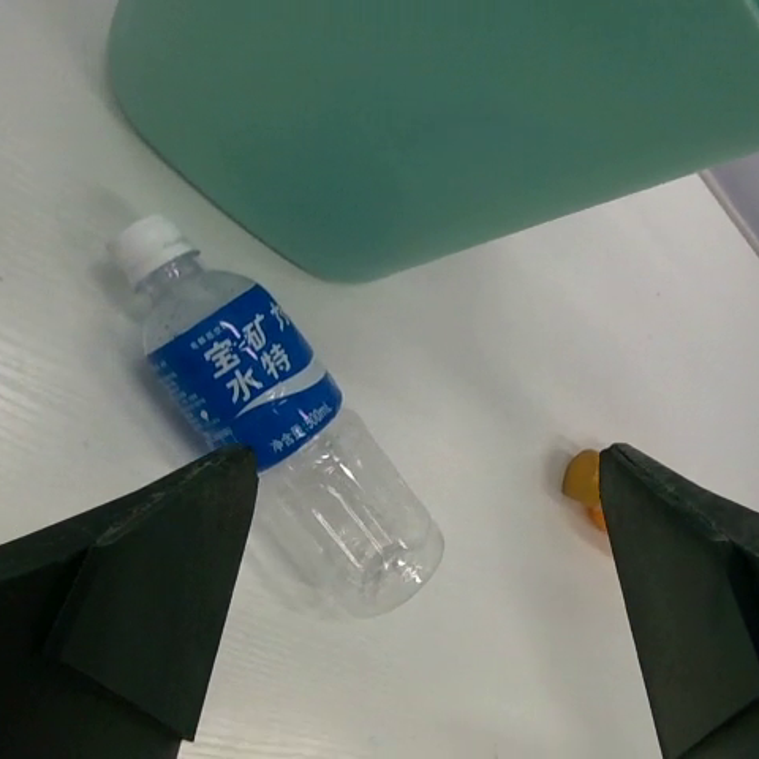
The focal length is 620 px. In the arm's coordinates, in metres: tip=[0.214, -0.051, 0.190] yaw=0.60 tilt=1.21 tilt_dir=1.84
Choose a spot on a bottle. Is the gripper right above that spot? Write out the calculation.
Bottle: at (245, 378)
Spot straight below the gripper: (179, 483)
Error right in the picture ≈ 0.005 m
Error up in the picture ≈ 0.040 m
Picture right, in the arm's axes = (cos(yaw), sin(yaw)) = (cos(0.60), sin(0.60)) = (0.825, 0.565)
Picture up, in the arm's axes = (-sin(yaw), cos(yaw)) = (-0.565, 0.825)
Move = error right * picture right + error up * picture up = 0.005 * (0.825, 0.565) + 0.040 * (-0.565, 0.825) = (-0.018, 0.036) m
New position = tip + move = (0.214, -0.051) + (-0.018, 0.036) = (0.196, -0.015) m
Length of the move = sqrt((-0.018)^2 + 0.036^2) = 0.040 m
Lined up (within 0.02 m)? 0.040 >= 0.02, so no
